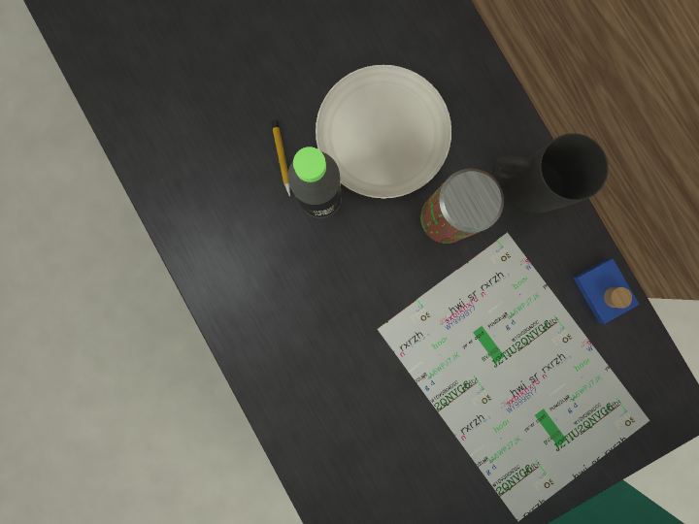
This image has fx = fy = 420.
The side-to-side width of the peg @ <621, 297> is 2.6 cm.
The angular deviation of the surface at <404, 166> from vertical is 90°.
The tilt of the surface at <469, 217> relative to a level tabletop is 0°.
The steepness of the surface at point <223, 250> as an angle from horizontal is 0°.
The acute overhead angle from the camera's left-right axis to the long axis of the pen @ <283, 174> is 78°.
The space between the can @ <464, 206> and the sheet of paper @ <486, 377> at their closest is 2.9 cm.
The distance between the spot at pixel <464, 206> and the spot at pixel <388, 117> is 19.3 cm.
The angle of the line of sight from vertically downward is 3°.
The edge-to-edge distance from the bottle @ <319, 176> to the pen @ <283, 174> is 1.2 cm.
